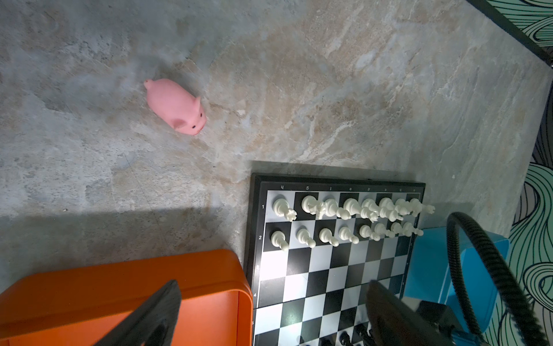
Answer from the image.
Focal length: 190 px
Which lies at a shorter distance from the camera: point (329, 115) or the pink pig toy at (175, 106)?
The pink pig toy at (175, 106).

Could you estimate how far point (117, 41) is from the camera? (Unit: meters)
~0.151 m.

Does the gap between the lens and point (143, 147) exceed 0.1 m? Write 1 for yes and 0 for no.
1

